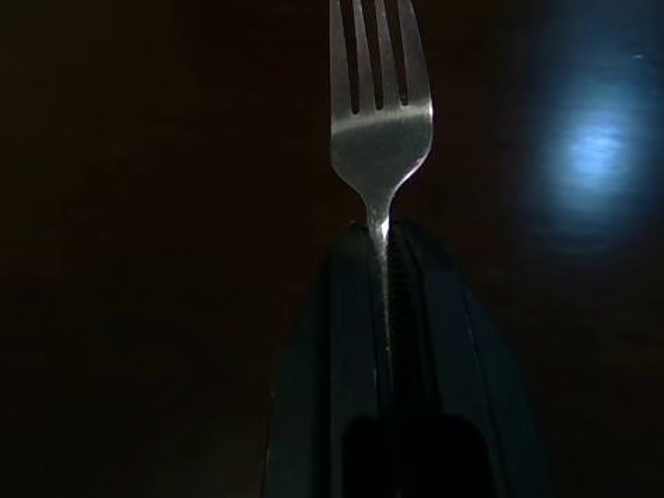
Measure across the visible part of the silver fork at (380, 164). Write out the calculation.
True span ≈ 1.9 cm
Edges: (333, 164), (421, 164)
Apparent span = 421 - 333 = 88 px
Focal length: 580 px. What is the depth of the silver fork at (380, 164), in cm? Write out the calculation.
Distance = focal length * true span / apparent span = 580 * 1.9 / 88 = 12.5 cm
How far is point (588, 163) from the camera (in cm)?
27.3
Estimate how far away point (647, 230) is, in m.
0.235
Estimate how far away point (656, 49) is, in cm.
36.1
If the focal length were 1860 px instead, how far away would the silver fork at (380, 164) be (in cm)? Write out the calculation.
Distance = focal length * true span / apparent span = 1860 * 1.9 / 88 = 40.2 cm
